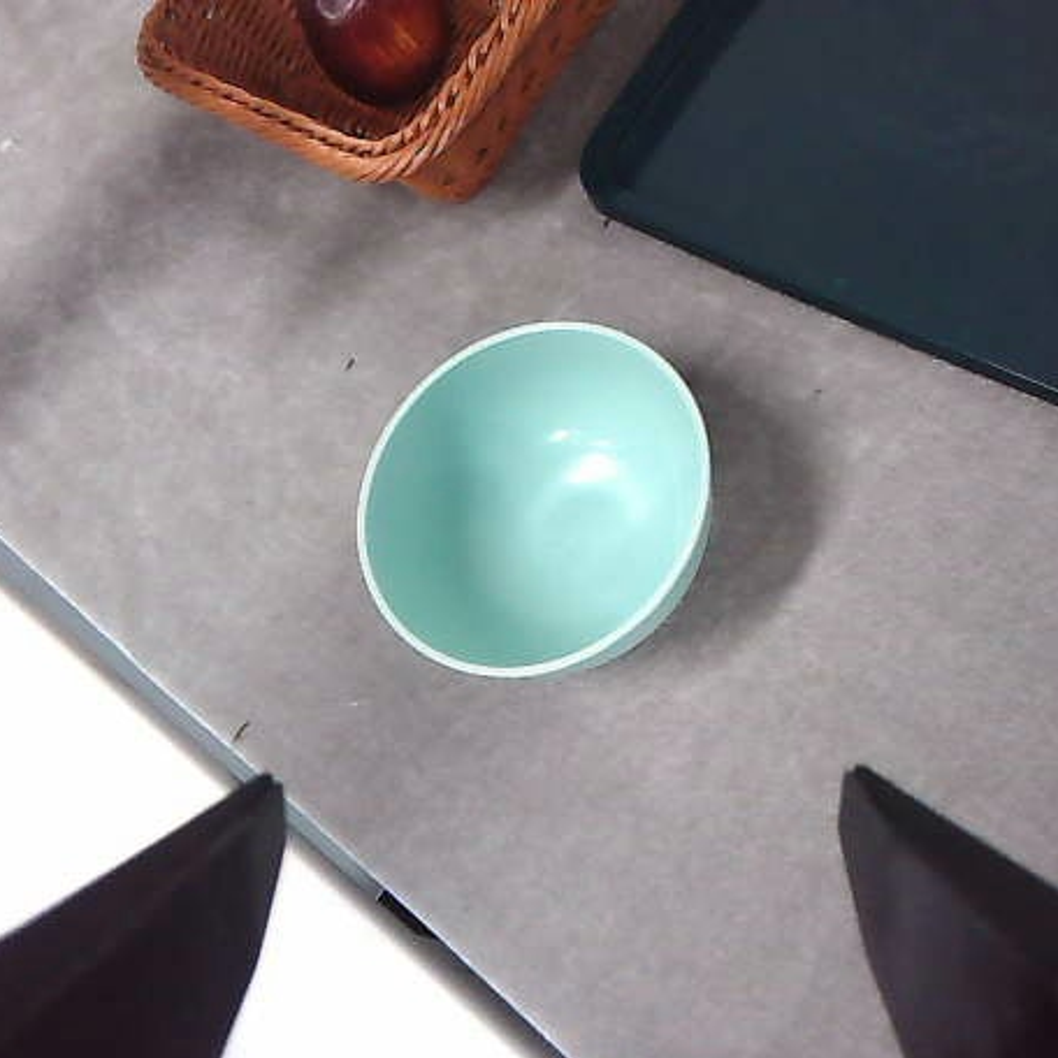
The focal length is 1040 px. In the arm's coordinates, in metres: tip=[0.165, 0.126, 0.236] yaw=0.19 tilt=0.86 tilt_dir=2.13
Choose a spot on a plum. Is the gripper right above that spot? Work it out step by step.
Plum: pixel (377, 38)
Going straight down, the gripper lands at: (842, 935)
Offset right in the picture ≈ -0.149 m
Offset up in the picture ≈ 0.355 m
Picture right, in the arm's axes = (cos(yaw), sin(yaw)) = (cos(0.19), sin(0.19)) = (0.982, 0.189)
Picture up, in the arm's axes = (-sin(yaw), cos(yaw)) = (-0.189, 0.982)
Move = offset right × picture right + offset up × picture up = -0.149 × (0.982, 0.189) + 0.355 × (-0.189, 0.982) = (-0.213, 0.320) m
Goal = tip + move = (0.165, 0.126) + (-0.213, 0.320) = (-0.048, 0.446) m
Length of the move = √((-0.213)² + 0.320²) = 0.384 m
Lined up (within 0.02 m)? 0.384 ≥ 0.02, so no
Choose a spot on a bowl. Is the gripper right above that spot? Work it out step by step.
Bowl: pixel (532, 497)
Going straight down, the gripper lands at: (842, 935)
Offset right in the picture ≈ -0.094 m
Offset up in the picture ≈ 0.151 m
Picture right, in the arm's axes = (cos(yaw), sin(yaw)) = (cos(0.19), sin(0.19)) = (0.982, 0.189)
Picture up, in the arm's axes = (-sin(yaw), cos(yaw)) = (-0.189, 0.982)
Move = offset right × picture right + offset up × picture up = -0.094 × (0.982, 0.189) + 0.151 × (-0.189, 0.982) = (-0.121, 0.131) m
Goal = tip + move = (0.165, 0.126) + (-0.121, 0.131) = (0.044, 0.257) m
Length of the move = √((-0.121)² + 0.131²) = 0.178 m
Lined up (within 0.02 m)? 0.178 ≥ 0.02, so no
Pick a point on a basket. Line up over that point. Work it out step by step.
Basket: pixel (462, 128)
Going straight down, the gripper lands at: (842, 935)
Offset right in the picture ≈ -0.102 m
Offset up in the picture ≈ 0.283 m
Picture right, in the arm's axes = (cos(yaw), sin(yaw)) = (cos(0.19), sin(0.19)) = (0.982, 0.189)
Picture up, in the arm's axes = (-sin(yaw), cos(yaw)) = (-0.189, 0.982)
Move = offset right × picture right + offset up × picture up = -0.102 × (0.982, 0.189) + 0.283 × (-0.189, 0.982) = (-0.154, 0.259) m
Goal = tip + move = (0.165, 0.126) + (-0.154, 0.259) = (0.011, 0.385) m
Length of the move = √((-0.154)² + 0.259²) = 0.301 m
Lined up to begin with (within 0.02 m)? 0.301 ≥ 0.02, so no
